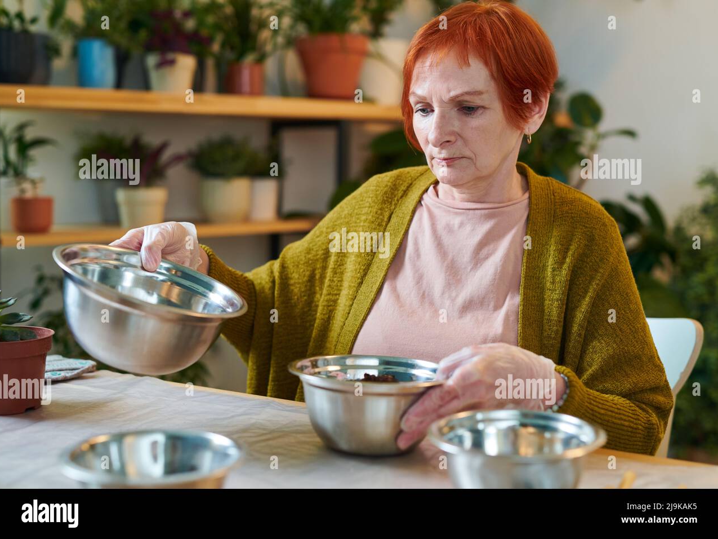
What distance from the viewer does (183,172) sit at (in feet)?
9.57

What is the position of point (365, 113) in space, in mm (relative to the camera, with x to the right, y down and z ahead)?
(25, -577, 3020)

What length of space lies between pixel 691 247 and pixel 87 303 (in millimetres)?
2583

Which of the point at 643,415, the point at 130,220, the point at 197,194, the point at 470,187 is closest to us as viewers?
the point at 643,415

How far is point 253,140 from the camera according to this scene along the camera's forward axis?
312 centimetres

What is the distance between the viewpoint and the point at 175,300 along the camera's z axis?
4.27 ft

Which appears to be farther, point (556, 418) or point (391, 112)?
point (391, 112)

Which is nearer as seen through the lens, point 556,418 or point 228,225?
point 556,418

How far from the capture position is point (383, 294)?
61.1 inches

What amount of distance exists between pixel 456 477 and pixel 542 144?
2690 mm

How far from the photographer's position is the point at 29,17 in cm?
244

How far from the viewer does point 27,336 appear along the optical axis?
1.21 metres

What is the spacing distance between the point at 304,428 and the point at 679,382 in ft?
2.52

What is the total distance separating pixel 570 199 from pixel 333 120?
1681 millimetres

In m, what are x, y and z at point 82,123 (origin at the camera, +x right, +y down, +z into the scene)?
(-0.89, -0.47, 2.63)

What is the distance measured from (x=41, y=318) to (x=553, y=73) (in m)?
1.71

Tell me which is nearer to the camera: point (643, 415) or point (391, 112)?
point (643, 415)

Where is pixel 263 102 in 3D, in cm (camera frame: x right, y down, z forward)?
(-32, -56, 274)

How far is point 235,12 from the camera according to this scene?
2.79 m

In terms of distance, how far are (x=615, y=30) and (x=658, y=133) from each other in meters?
0.48

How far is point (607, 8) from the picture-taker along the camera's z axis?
3412 mm

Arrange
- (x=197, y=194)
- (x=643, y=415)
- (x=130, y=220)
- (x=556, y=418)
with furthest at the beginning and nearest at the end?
1. (x=197, y=194)
2. (x=130, y=220)
3. (x=643, y=415)
4. (x=556, y=418)
